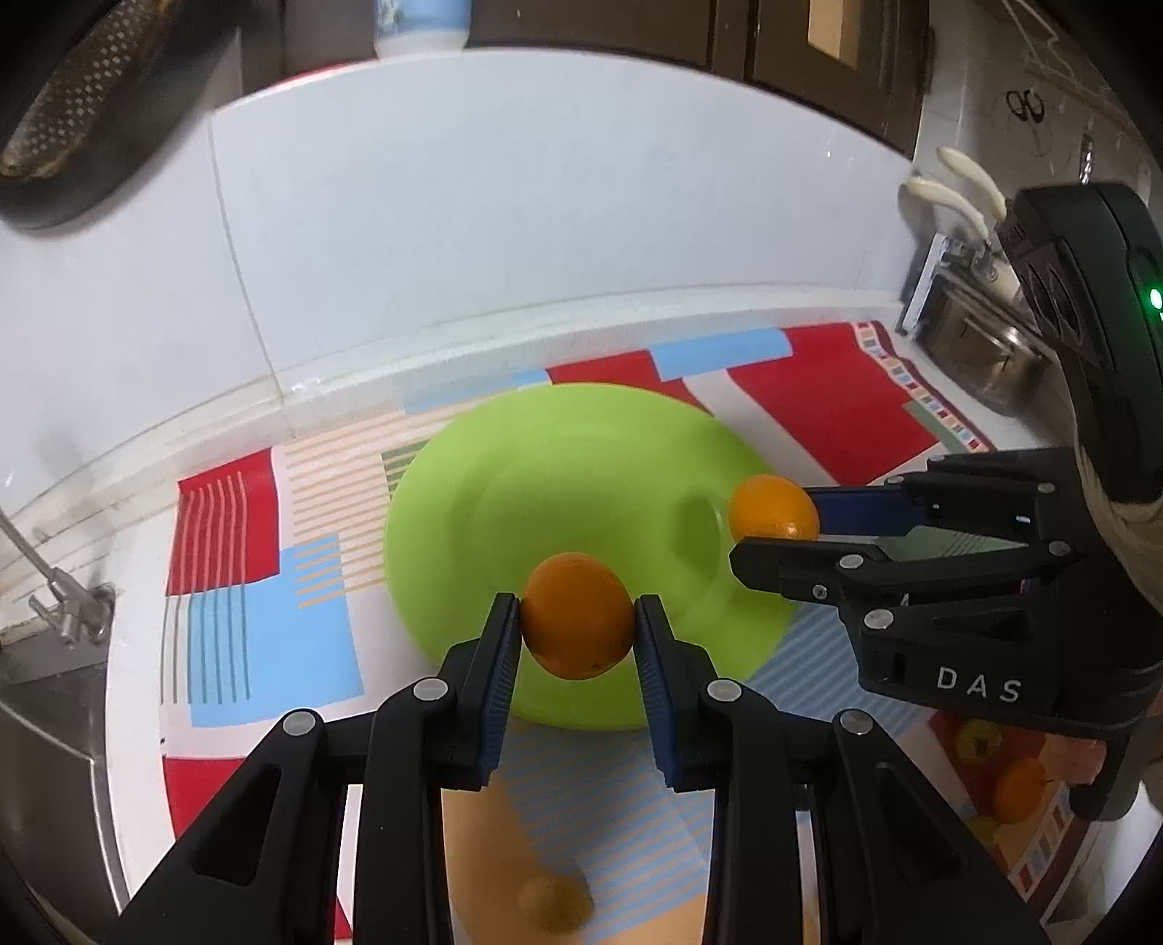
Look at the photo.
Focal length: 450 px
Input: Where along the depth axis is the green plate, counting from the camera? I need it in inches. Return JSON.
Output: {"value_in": 10.2}
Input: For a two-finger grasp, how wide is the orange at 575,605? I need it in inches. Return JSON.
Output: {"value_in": 1.2}
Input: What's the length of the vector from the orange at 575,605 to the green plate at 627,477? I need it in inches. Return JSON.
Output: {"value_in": 6.3}
